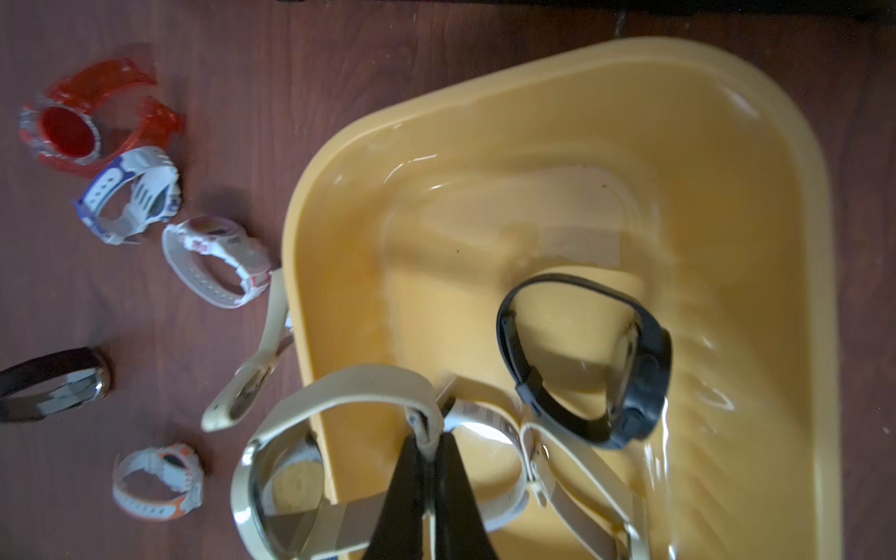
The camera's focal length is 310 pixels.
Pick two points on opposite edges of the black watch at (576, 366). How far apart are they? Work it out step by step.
Actual size: about 6.4 cm
Edges: (549, 417), (619, 291)
Size in pixels = sqrt((619 - 549)^2 + (417 - 291)^2) = 144 px
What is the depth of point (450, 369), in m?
0.178
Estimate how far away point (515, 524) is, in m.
0.184
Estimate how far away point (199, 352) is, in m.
0.228
